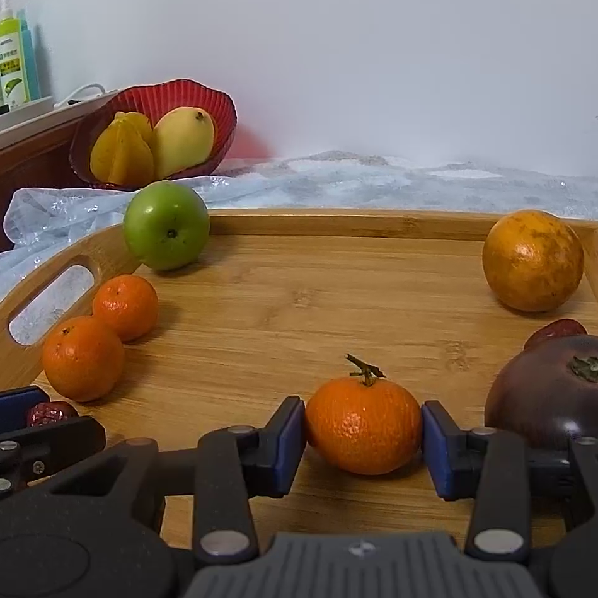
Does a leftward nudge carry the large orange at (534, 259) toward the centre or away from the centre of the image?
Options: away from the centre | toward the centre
toward the centre
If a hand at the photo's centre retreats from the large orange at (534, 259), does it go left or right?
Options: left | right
left
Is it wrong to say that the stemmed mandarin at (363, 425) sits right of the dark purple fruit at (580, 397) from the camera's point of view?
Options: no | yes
yes
